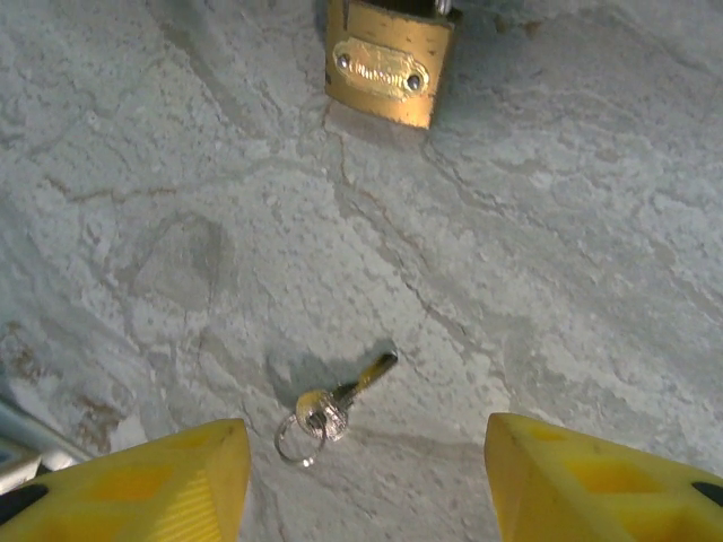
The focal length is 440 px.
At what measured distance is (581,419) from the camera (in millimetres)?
113

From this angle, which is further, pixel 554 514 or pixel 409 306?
pixel 409 306

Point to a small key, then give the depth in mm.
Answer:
(339,399), 123 mm

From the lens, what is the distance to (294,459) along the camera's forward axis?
0.128 metres

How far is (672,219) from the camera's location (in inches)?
4.20

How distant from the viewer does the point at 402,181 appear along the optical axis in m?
0.119

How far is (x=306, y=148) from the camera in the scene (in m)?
0.124

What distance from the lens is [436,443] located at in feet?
0.394

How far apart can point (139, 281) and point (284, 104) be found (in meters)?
0.069

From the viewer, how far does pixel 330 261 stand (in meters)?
0.124

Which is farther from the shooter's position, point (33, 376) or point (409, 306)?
point (33, 376)

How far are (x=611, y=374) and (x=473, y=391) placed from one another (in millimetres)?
35

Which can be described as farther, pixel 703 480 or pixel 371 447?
pixel 371 447

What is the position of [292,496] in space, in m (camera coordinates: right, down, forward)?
(-0.021, 0.066, 0.129)

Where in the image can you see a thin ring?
(296, 438)

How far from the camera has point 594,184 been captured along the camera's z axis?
0.360ft

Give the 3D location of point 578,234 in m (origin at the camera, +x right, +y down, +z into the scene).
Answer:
(0.055, -0.009, 0.111)

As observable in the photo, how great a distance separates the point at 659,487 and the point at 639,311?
0.058 metres

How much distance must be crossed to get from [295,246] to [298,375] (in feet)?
0.121
